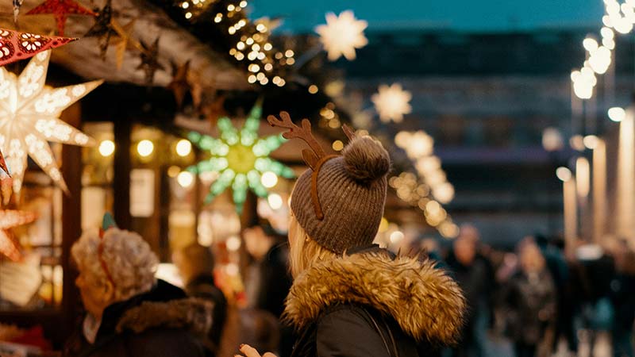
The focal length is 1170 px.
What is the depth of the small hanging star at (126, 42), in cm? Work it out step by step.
Edges: (112, 18), (120, 68)
Actual span ≈ 25.0 cm
Span in pixels = √((120 - 112)² + (68 - 18)²) = 51 px
Distance from the camera = focal length · actual span / span in pixels = 1170 · 25.0 / 51 = 573.5 cm
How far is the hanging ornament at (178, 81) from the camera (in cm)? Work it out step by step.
Edges: (178, 65), (180, 108)
Actual span ≈ 27.6 cm
Span in pixels = √((180 - 178)² + (108 - 65)²) = 43 px
Distance from the camera = focal length · actual span / span in pixels = 1170 · 27.6 / 43 = 751.0 cm
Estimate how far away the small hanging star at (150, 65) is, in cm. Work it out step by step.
Edges: (143, 41), (149, 86)
Actual span ≈ 26.6 cm
Span in pixels = √((149 - 143)² + (86 - 41)²) = 45 px
Distance from the camera = focal length · actual span / span in pixels = 1170 · 26.6 / 45 = 691.6 cm
